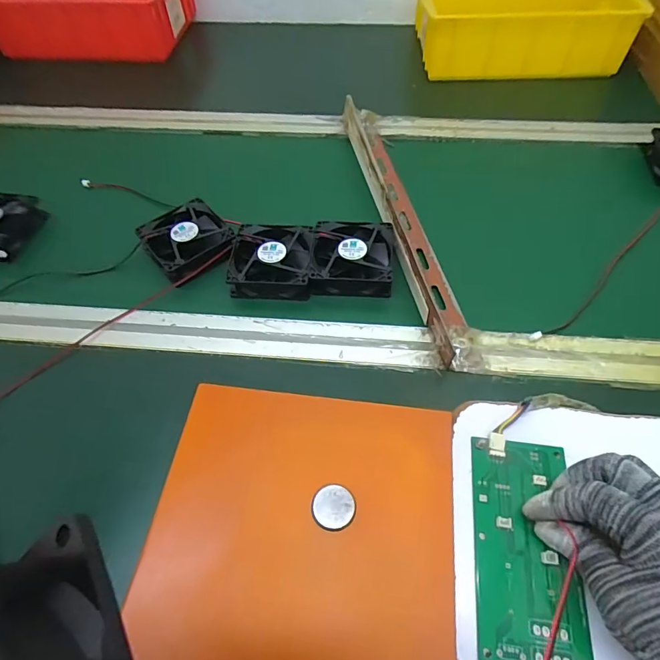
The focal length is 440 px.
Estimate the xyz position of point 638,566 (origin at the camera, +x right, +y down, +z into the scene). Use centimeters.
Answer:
(16.4, 12.5, 23.1)

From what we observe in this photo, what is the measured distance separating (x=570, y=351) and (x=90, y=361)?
0.431 metres

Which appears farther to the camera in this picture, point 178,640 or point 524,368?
point 524,368

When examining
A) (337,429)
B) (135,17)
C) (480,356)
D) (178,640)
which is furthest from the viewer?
(135,17)

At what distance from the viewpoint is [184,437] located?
12.75 inches

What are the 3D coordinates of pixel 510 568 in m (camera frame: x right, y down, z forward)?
(0.115, 0.151, 0.276)

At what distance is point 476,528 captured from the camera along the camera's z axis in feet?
0.951

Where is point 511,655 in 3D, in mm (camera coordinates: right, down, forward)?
(105, 189, 252)

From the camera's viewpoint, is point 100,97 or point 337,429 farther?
point 100,97

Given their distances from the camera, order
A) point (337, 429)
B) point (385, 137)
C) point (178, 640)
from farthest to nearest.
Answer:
1. point (385, 137)
2. point (337, 429)
3. point (178, 640)

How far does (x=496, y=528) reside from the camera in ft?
0.943

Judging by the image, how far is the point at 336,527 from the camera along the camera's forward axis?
28.9 centimetres

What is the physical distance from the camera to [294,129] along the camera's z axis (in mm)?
586

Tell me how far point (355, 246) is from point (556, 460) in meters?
0.254

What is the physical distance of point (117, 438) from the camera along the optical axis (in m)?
0.420

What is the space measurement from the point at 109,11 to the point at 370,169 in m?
0.487

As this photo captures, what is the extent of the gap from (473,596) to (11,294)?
0.486 metres

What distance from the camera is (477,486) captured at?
1.000 ft

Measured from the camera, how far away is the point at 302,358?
0.388 meters

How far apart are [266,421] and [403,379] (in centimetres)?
12.3

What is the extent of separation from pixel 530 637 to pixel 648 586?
0.076 meters

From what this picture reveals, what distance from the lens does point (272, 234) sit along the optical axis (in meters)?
0.445

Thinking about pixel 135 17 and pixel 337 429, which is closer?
pixel 337 429
